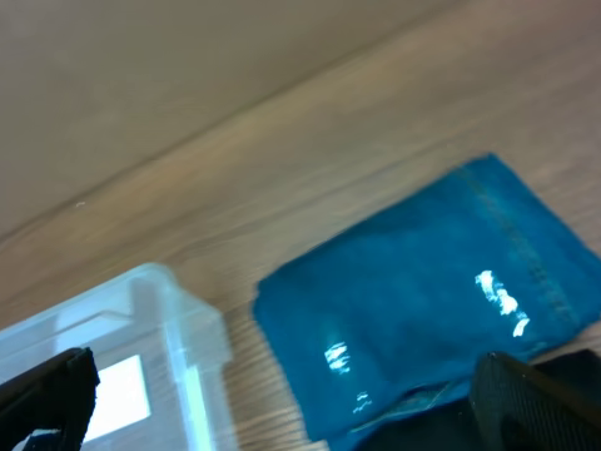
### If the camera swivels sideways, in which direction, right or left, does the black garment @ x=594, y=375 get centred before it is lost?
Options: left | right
right

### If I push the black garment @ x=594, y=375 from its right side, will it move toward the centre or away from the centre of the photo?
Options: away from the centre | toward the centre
toward the centre

